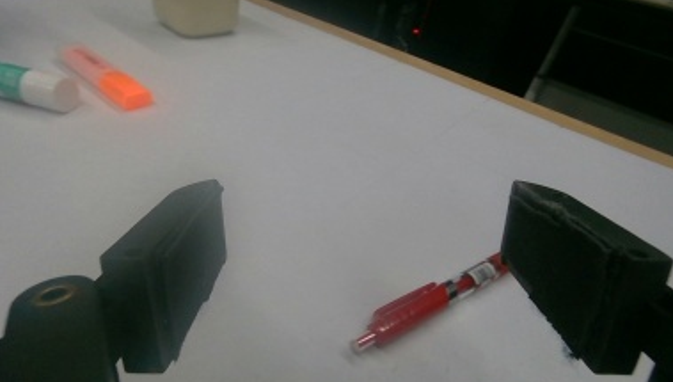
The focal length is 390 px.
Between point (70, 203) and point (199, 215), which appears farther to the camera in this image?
point (70, 203)

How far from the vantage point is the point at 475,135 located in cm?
35.3

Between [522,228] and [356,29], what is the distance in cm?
166.3

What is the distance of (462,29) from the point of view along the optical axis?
170.5cm

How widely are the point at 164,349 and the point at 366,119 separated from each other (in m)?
0.295

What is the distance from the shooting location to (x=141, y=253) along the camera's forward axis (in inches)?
2.56

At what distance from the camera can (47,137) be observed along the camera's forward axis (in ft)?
0.833

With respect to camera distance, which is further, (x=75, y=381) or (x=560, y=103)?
(x=560, y=103)

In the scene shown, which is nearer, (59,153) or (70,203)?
(70,203)

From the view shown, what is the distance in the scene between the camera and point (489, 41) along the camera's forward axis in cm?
157.7

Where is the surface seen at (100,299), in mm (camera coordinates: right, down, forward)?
(-38, 18, 62)

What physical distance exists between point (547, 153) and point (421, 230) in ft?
0.605

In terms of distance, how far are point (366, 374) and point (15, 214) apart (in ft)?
0.641

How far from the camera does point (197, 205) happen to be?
8.3 centimetres

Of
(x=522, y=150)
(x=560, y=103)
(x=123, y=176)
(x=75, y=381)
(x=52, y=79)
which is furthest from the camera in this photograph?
(x=560, y=103)

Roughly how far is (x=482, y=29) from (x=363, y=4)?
0.507m

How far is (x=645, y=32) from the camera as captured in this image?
1278 millimetres

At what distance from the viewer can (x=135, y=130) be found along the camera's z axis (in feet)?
0.906

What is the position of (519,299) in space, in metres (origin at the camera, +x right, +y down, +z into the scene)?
(0.098, 0.058, 0.206)

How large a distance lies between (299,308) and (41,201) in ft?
0.507

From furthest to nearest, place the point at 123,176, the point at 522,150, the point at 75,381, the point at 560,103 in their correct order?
1. the point at 560,103
2. the point at 522,150
3. the point at 123,176
4. the point at 75,381

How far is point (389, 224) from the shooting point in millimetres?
238

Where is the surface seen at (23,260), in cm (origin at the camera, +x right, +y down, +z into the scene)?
(-14.6, 3.2, 17.8)
